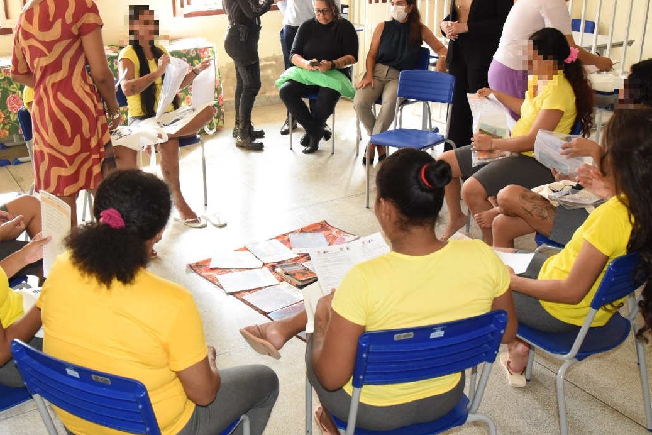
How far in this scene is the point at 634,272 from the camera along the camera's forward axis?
217 centimetres

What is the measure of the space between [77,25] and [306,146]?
2785 millimetres

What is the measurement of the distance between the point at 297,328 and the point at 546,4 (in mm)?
2812

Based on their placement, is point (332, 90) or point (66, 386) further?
point (332, 90)

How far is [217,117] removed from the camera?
21.1 feet

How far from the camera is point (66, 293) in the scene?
65.6 inches

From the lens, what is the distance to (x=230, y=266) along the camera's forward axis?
12.4 feet

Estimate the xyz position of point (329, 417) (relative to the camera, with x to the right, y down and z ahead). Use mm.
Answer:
(9, 667, 2426)

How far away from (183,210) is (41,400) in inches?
104

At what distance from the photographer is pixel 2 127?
560 cm

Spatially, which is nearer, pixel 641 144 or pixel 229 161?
pixel 641 144

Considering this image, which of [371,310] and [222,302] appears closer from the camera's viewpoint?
[371,310]

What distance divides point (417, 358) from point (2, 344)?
111 cm

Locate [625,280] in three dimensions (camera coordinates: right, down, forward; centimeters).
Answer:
(87, 18, 217)

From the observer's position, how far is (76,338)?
5.44 feet

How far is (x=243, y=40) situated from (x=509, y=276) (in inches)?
163

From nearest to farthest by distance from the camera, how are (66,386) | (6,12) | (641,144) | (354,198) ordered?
(66,386) → (641,144) → (354,198) → (6,12)

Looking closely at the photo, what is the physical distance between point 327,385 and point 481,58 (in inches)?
138

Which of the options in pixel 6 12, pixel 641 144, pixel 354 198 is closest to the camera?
pixel 641 144

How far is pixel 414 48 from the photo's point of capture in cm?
533

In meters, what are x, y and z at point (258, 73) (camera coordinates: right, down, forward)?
(-0.56, -1.17, 5.90)

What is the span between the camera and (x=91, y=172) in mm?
3468

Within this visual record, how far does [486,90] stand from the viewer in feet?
13.2
